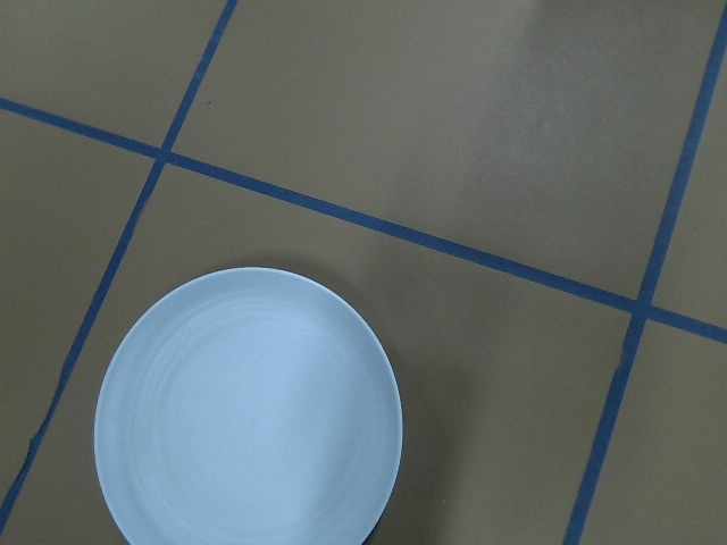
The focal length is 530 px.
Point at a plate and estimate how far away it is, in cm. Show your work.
Pixel: (248, 409)
Endpoints: (97, 406), (400, 406)
Apparent span = 400 - 97 = 303 px
Physical span ≈ 22.8 cm
Distance from the camera = focal length · physical span / apparent span = 530 · 22.8 / 303 = 39.9 cm
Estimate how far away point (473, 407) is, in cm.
38.3
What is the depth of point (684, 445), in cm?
35.8
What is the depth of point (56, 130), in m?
0.478
